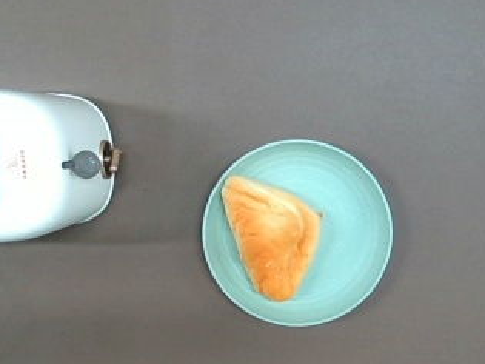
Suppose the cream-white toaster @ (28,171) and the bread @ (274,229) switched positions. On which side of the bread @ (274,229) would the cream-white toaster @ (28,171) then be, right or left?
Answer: Right
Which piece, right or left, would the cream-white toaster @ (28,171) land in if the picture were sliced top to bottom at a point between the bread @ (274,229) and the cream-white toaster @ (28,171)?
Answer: Left
